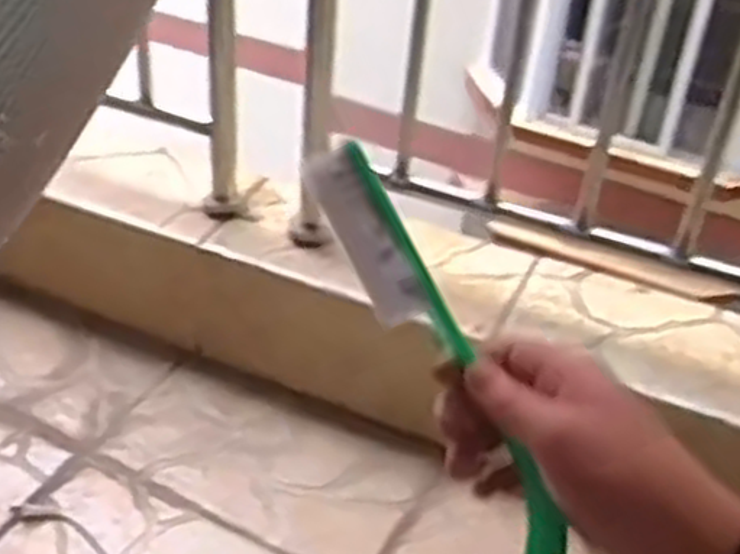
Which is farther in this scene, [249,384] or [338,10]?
[249,384]

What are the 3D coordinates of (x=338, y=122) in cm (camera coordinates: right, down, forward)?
(-4.7, -21.7, 148.0)

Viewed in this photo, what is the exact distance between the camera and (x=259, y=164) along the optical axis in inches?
61.13

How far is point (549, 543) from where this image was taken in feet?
1.654

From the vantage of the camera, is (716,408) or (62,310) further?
(62,310)

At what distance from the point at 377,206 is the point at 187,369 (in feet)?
3.811

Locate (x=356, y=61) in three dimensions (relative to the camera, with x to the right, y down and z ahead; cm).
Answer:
(-2.0, -28.8, 142.2)

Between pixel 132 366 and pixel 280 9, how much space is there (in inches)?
23.39

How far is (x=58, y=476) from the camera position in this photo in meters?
1.417

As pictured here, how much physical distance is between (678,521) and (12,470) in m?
1.173

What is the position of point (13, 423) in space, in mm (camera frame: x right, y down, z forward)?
(-534, 218, 1504)

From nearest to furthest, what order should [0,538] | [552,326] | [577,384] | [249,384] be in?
[577,384] → [0,538] → [552,326] → [249,384]

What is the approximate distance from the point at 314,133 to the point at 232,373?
1.333 ft

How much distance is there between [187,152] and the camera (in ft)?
5.633

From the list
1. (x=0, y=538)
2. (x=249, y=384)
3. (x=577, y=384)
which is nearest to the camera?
(x=577, y=384)

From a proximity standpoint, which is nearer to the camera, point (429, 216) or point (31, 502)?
point (31, 502)

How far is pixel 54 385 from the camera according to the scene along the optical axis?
1.576 m

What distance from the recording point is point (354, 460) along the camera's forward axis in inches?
57.09

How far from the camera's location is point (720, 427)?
4.414ft

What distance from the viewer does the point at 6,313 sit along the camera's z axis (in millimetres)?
1725

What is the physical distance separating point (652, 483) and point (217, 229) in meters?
1.155

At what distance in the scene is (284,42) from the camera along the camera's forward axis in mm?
1428

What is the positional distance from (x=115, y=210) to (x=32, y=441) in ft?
1.226
